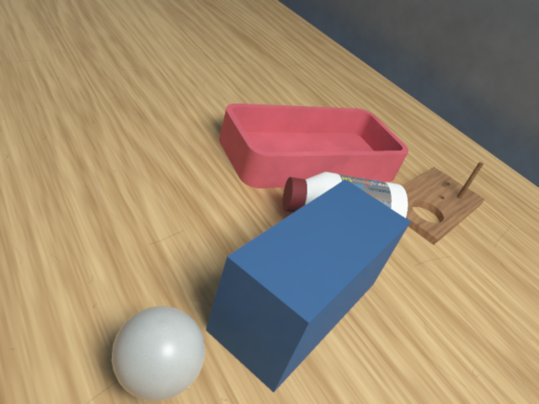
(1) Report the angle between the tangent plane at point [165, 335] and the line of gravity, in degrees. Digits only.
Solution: 78
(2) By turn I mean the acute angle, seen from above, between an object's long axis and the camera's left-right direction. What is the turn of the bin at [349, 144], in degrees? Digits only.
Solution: 23
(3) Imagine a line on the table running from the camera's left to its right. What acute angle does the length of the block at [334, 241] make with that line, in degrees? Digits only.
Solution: 51
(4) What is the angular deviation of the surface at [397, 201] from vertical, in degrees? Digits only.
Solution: 56
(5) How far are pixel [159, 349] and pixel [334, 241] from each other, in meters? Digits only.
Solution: 0.125
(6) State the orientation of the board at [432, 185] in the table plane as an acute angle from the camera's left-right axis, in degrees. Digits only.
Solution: 46
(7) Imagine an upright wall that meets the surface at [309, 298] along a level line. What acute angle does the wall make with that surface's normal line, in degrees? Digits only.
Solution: 0
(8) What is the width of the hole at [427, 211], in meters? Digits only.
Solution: 0.034
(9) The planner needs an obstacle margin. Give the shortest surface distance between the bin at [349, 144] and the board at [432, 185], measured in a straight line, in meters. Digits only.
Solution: 0.015
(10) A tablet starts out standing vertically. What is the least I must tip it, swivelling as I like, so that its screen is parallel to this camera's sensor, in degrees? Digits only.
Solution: 37
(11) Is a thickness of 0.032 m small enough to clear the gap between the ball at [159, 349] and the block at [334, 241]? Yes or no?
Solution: No
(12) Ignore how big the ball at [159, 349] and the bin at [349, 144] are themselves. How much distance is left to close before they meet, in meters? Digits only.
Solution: 0.185
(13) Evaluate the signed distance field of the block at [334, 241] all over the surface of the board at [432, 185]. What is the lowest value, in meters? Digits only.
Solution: 0.099
